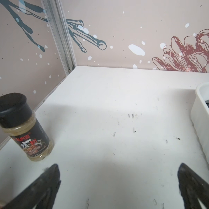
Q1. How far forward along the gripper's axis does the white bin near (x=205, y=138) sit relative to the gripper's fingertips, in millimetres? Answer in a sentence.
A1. Looking down the gripper's axis, the fingertips are behind the white bin near (x=205, y=138) by 78 millimetres.

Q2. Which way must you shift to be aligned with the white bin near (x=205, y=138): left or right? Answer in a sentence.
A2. In the photo, the white bin near (x=205, y=138) is found to the right of the gripper.

